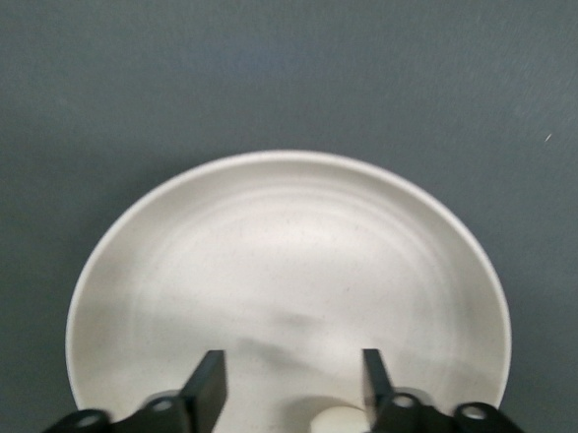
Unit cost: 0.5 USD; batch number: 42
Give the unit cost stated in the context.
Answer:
0.5 USD
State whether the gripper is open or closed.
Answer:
The gripper is open.
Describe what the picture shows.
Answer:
A round off-white plate sits on a dark grey surface, with two black gripper fingers reaching in over it and a small pale object partly visible at the bottom edge.
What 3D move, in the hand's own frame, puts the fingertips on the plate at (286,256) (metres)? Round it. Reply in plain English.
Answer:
Using the gripper's own axes, the move from the fingertips to the plate at (286,256) is 0.01 m left, 0.05 m up and 0.03 m forward.
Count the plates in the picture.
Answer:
One plate
